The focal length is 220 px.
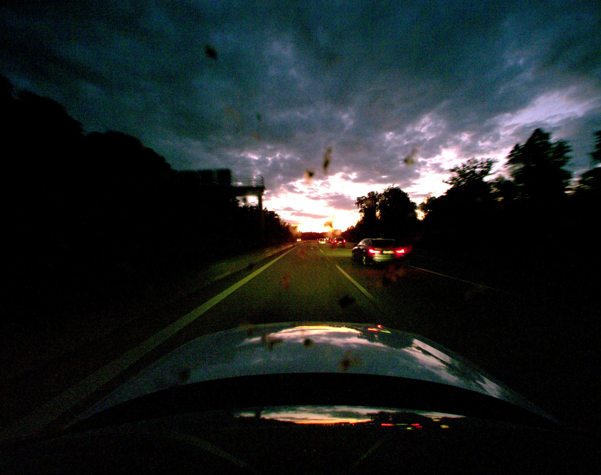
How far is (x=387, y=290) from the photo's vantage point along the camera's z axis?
20.0ft

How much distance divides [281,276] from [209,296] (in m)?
3.35

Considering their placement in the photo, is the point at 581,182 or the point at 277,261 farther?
the point at 581,182

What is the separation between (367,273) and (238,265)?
598 cm

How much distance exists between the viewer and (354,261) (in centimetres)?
1348

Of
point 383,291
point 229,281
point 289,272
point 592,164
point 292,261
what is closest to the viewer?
point 383,291

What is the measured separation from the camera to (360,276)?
8.35 meters

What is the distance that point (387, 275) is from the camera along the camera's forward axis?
27.8 feet

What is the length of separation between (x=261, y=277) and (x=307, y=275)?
5.78ft

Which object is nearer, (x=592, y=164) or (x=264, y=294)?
(x=264, y=294)

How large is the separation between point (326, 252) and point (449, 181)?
68.5 m

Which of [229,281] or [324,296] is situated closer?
[324,296]

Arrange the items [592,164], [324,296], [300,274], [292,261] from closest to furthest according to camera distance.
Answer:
[324,296] < [300,274] < [292,261] < [592,164]

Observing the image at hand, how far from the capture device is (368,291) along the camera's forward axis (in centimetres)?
601

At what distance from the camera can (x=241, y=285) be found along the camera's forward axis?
694 cm

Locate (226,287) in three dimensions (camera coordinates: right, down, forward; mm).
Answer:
(-2340, 1499, 6713)

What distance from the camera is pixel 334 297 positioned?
214 inches

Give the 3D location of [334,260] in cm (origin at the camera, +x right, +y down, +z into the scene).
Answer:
(186, 152, 1414)

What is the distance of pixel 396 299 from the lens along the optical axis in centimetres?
525

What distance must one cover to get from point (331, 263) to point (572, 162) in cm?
9393

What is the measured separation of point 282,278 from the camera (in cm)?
811

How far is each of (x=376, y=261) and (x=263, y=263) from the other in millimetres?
6334

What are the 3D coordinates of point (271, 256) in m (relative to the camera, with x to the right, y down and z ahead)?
(-2.60, 1.59, 17.44)
